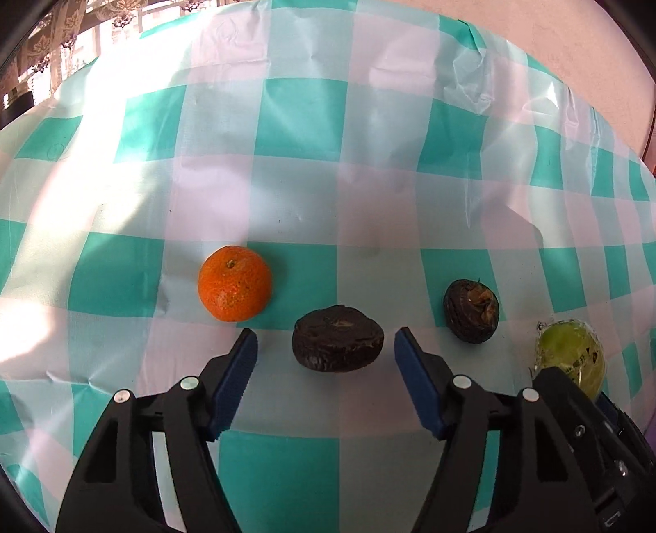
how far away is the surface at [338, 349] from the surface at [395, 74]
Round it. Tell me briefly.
Around 16cm, point to point.
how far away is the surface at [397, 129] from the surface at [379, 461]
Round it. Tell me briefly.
Around 19cm, point to point.
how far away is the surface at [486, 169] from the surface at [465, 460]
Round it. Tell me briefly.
Around 19cm, point to point.
